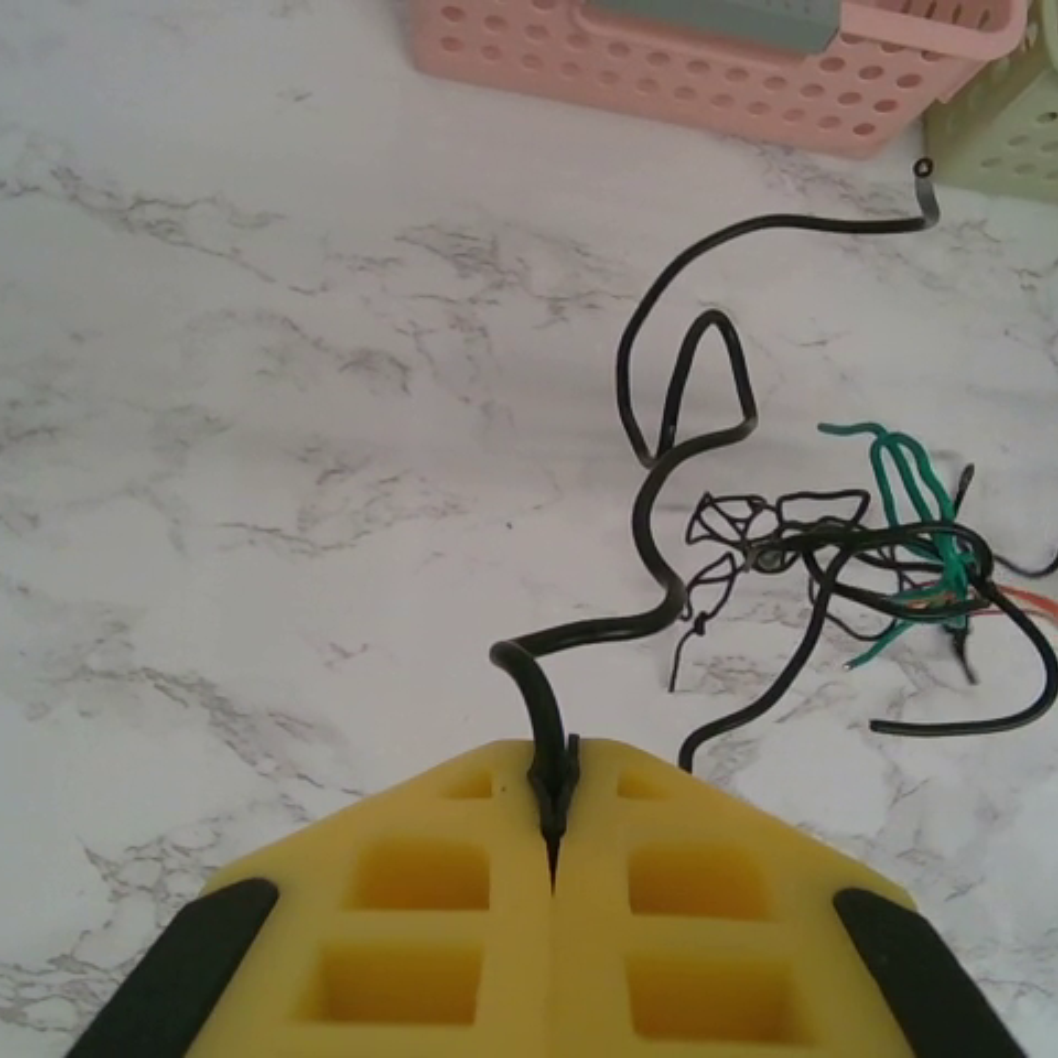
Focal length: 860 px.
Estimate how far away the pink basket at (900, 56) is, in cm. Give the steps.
Actual size ≈ 18.3 cm
Opposite edges: (461, 79), (966, 79)
Size in the image = 966 − 461 = 505 px
Distance from the camera = focal length × actual size ÷ size in the image = 860 × 18.3 ÷ 505 = 31.2 cm
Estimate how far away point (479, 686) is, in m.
0.29
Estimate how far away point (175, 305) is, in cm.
29.9
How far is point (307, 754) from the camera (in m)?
0.28
